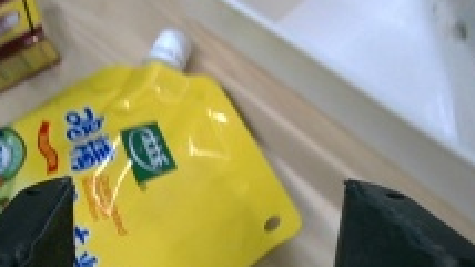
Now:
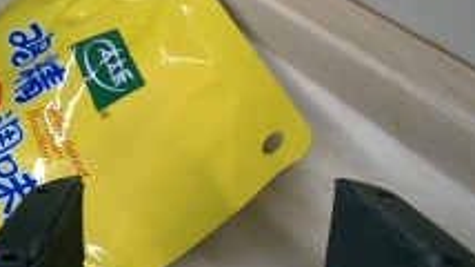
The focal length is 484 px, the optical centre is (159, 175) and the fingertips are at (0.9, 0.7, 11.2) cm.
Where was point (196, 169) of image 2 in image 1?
[212, 237]
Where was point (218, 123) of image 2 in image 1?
[231, 204]
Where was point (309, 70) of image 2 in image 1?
[301, 170]
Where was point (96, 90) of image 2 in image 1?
[137, 168]
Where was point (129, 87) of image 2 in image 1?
[164, 170]
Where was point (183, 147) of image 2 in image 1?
[203, 220]
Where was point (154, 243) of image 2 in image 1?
out of view
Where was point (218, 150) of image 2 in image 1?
[230, 224]
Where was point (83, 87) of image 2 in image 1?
[128, 165]
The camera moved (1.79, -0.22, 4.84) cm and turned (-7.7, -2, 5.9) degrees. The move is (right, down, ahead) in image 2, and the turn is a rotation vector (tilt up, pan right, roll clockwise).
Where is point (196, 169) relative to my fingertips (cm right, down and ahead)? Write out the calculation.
Same point in image 1: (212, 237)
Lens distortion: small
Corrected for the turn = (212, 237) rotated by (7.7, 2, -5.9) degrees = (231, 165)
Parallax in x = 231 - 196 = 35 px
Pixels from centre = 231 - 159 = 72 px
Depth = (focal length * move right - pixels from centre * move ahead) / parallax = (484 * 1.79 - 72 * 4.84) / 35 = (866.36 - 348.48) / 35 = 517.88 / 35 = 14.8 cm
Right of the camera = (x - centre x) * depth / focal length = (196 - 159) * 14.8 / 484 = 1.1 cm
Down from the camera = (y - centre y) * depth / focal length = (169 - 175) * 14.8 / 484 = -0.2 cm
From the fingertips = (right, down, depth) - fingertips = (1.1, -0.2, 14.8) - (0.9, 0.7, 11.2) = (0.2, -0.9, 3.6) cm
Is that point where the fingertips would close? no
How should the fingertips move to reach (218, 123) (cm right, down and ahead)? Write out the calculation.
Same point in image 1: (231, 204)
Lens distortion: small
Corrected for the turn = (231, 204) rotated by (7.7, 2, -5.9) degrees = (248, 130)
Parallax in x = 248 - 218 = 30 px
Pixels from centre = 248 - 159 = 89 px
Depth = (focal length * move right - pixels from centre * move ahead) / parallax = (484 * 1.79 - 89 * 4.84) / 30 = (866.36 - 430.76) / 30 = 435.6 / 30 = 14.5 cm
Right of the camera = (x - centre x) * depth / focal length = (218 - 159) * 14.5 / 484 = 1.8 cm
Down from the camera = (y - centre y) * depth / focal length = (123 - 175) * 14.5 / 484 = -1.6 cm
From the fingertips = (right, down, depth) - fingertips = (1.8, -1.6, 14.5) - (0.9, 0.7, 11.2) = (0.9, -2.3, 3.3) cm
Is that point where the fingertips would close? no
